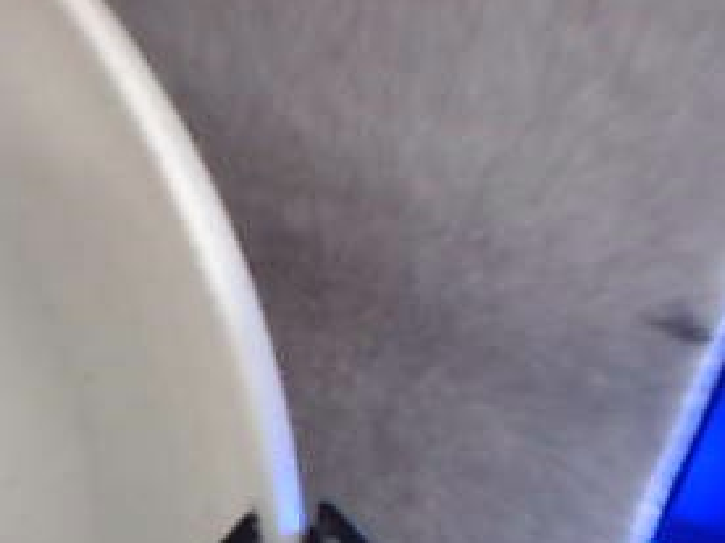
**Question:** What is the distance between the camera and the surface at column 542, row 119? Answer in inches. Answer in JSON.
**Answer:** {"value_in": 8.0}

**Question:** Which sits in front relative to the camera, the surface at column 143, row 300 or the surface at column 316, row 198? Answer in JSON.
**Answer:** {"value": "surface at column 143, row 300"}

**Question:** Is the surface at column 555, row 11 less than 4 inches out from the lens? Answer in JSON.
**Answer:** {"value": false}

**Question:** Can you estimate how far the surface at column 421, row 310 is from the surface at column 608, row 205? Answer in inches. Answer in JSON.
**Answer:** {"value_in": 1.4}

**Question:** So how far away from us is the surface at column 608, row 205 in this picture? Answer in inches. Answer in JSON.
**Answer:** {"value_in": 7.9}

